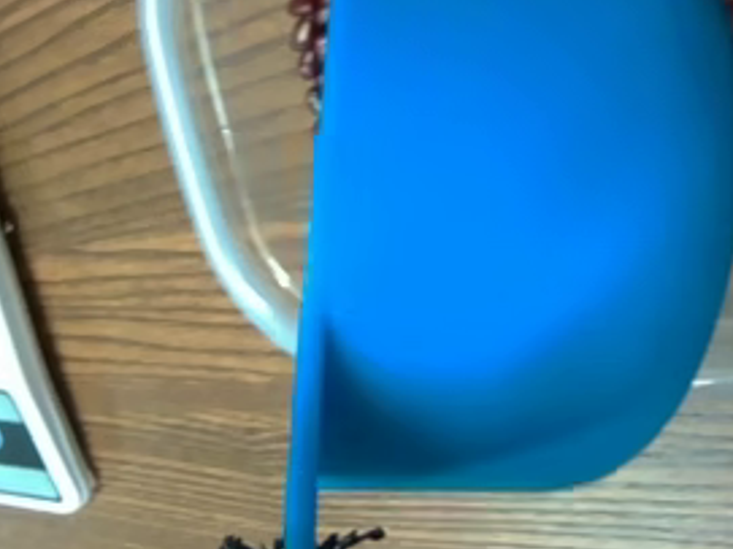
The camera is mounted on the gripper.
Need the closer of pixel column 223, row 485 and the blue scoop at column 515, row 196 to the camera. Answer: blue scoop at column 515, row 196
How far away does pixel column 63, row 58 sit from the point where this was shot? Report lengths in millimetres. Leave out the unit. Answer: 287
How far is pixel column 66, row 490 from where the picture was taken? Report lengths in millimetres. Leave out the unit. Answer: 346
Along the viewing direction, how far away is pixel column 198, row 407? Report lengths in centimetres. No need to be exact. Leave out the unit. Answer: 31
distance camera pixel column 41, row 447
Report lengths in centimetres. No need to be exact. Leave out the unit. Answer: 34
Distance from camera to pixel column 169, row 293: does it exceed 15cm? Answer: yes
